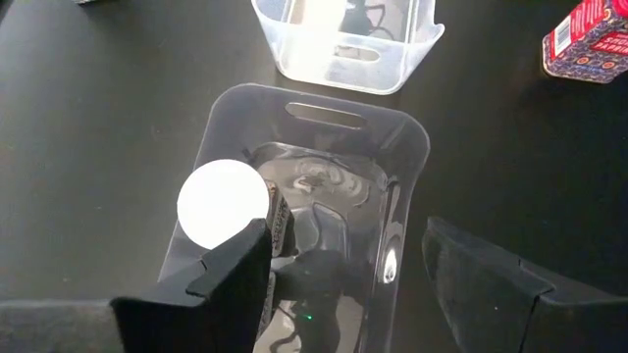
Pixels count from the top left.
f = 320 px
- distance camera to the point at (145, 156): 29 cm.
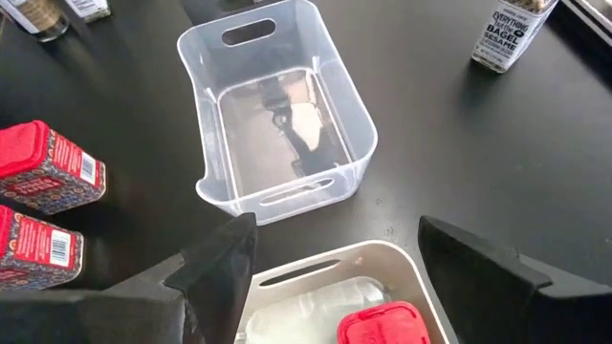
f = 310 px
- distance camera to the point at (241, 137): 34 cm.
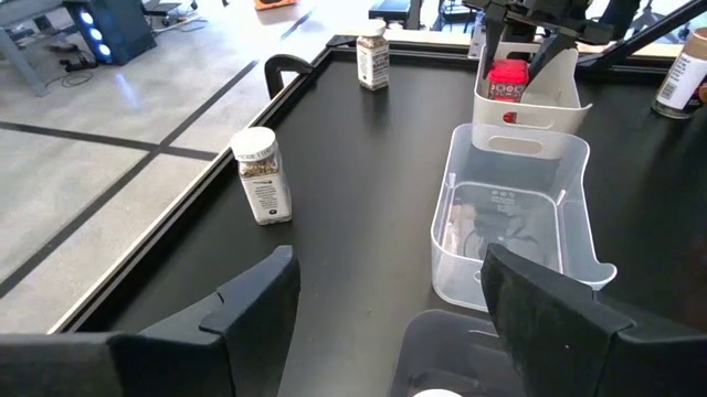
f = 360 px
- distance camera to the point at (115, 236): 169 cm.
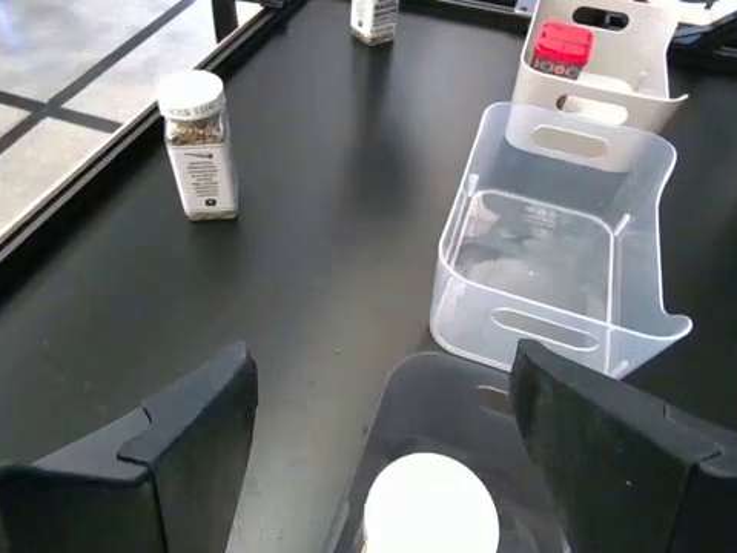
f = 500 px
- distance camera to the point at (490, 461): 30 cm.
